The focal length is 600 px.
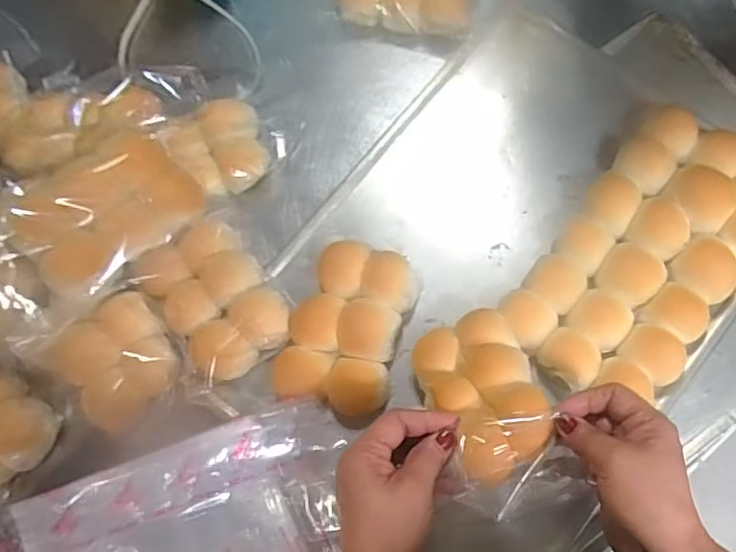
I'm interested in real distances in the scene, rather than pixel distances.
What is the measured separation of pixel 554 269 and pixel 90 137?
0.382 meters

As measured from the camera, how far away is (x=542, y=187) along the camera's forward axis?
0.516 meters

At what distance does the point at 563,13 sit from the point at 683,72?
12.1 centimetres

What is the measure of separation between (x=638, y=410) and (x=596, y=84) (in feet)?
1.029

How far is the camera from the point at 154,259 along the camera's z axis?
0.519 meters

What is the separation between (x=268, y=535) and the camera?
45.1cm

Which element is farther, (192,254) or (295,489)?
(192,254)

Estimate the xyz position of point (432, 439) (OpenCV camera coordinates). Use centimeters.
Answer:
(4.3, 11.0, 38.5)

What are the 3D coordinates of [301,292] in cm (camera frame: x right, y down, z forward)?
(-5.2, 1.7, 51.9)

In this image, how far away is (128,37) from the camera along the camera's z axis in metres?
0.621

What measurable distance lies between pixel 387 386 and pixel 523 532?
158mm

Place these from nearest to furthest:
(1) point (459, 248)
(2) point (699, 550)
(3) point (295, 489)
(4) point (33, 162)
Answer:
(2) point (699, 550) < (3) point (295, 489) < (1) point (459, 248) < (4) point (33, 162)

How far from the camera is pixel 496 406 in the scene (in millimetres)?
395

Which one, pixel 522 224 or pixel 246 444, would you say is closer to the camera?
pixel 246 444

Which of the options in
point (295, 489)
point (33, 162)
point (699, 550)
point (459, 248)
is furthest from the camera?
point (33, 162)

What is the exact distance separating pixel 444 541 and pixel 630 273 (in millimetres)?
261

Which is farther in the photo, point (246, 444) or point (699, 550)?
point (246, 444)

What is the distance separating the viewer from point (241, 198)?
0.554m

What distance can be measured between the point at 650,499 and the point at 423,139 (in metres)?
0.360

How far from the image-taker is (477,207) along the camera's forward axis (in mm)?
521

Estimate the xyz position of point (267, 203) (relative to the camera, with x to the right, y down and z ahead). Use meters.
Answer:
(-0.083, -0.059, 0.553)

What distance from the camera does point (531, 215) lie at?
1.674 ft

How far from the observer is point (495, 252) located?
1.646ft
